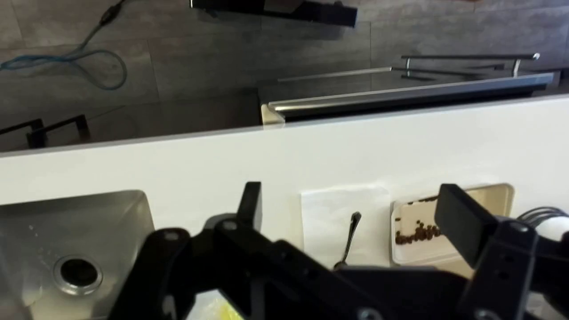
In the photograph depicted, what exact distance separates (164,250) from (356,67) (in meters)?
1.408

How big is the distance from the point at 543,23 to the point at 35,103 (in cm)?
216.9

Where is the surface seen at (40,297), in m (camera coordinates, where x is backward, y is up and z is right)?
(-0.846, -0.352, -0.637)

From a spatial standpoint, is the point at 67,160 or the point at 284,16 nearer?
the point at 67,160

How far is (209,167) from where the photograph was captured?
0.594m

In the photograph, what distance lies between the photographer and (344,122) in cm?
58.7

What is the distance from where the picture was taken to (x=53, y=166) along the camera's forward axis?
57.0 centimetres

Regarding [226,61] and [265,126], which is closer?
[265,126]

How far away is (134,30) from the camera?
1.283m

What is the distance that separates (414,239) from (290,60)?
0.943m

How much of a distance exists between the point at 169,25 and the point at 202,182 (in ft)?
3.102

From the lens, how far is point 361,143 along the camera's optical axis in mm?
600

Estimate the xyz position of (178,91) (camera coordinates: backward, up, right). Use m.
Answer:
(-1.362, 0.293, -0.452)

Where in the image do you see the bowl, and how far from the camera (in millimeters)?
(213, 306), 656 millimeters

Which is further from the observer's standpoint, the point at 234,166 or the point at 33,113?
the point at 33,113

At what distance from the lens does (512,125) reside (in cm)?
61.5

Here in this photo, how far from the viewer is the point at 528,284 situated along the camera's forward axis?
82 mm

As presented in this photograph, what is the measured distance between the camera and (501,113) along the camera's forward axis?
60.6 centimetres
